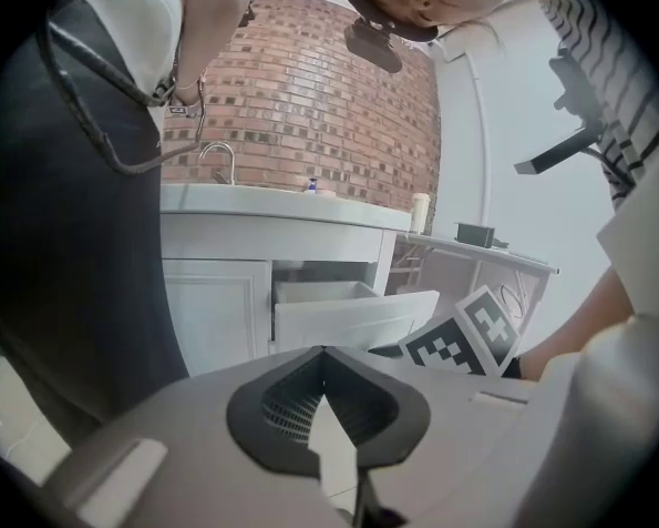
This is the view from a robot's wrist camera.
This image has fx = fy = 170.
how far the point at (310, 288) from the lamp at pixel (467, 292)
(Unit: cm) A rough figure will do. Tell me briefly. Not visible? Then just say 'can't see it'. can't see it
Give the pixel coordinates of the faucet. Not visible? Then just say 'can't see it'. (232, 176)
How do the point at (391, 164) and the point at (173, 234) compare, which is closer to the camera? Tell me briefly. That would be the point at (173, 234).
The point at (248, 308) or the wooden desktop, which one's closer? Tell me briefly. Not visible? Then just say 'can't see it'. can't see it
